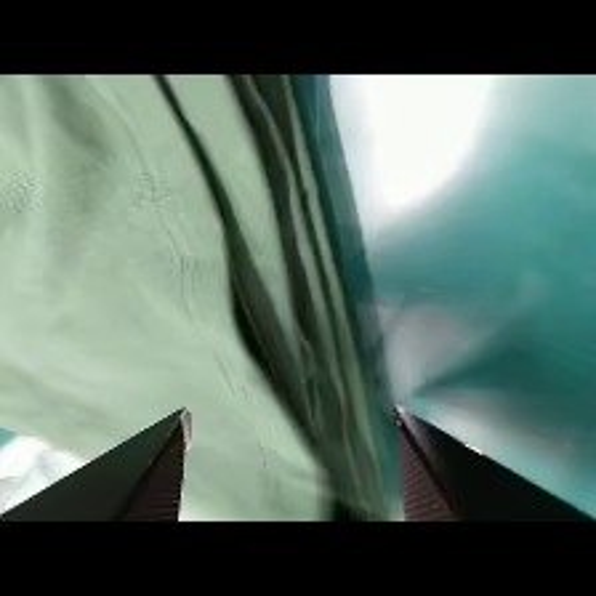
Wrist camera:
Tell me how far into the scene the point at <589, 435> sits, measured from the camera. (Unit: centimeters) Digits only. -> 13.8
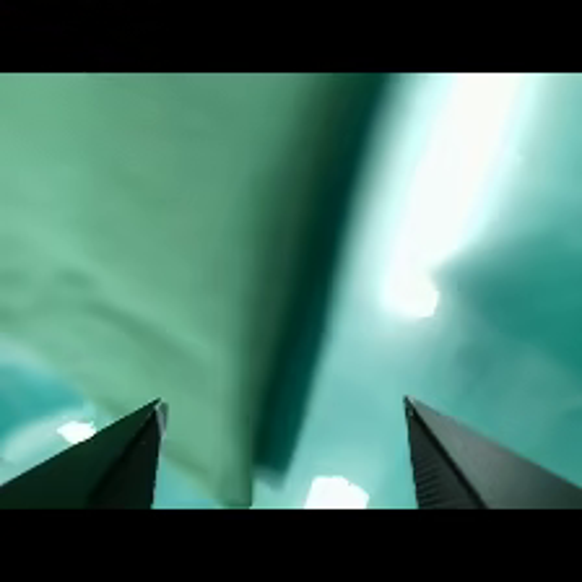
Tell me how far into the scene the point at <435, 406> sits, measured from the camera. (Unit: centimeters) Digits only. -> 18.4
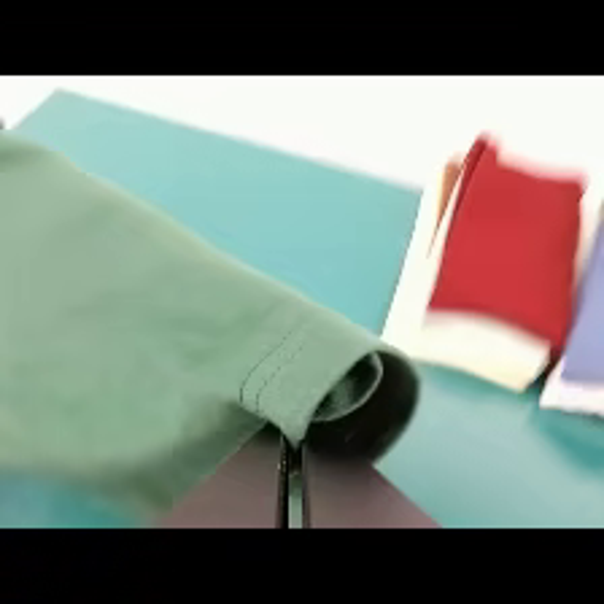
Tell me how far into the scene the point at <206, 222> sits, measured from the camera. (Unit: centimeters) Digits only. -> 93.7
